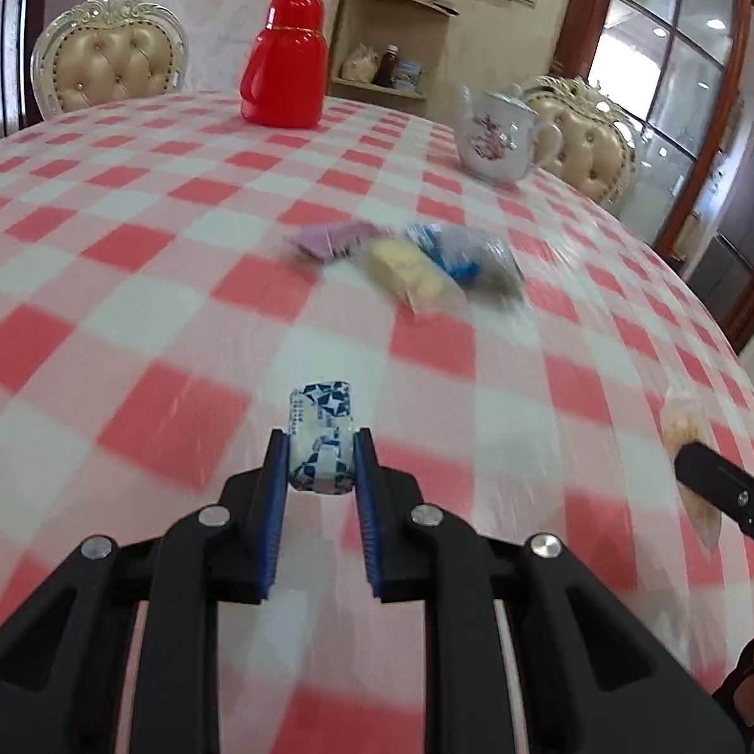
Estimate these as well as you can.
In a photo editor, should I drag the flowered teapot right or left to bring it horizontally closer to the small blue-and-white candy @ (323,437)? Left
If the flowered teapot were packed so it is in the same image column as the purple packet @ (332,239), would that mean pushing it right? No
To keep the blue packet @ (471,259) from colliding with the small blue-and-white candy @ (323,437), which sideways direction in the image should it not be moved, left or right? Left
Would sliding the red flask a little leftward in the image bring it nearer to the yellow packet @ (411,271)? No
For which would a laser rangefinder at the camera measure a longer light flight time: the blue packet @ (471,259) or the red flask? The red flask
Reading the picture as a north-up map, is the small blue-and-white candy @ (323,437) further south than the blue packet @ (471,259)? Yes
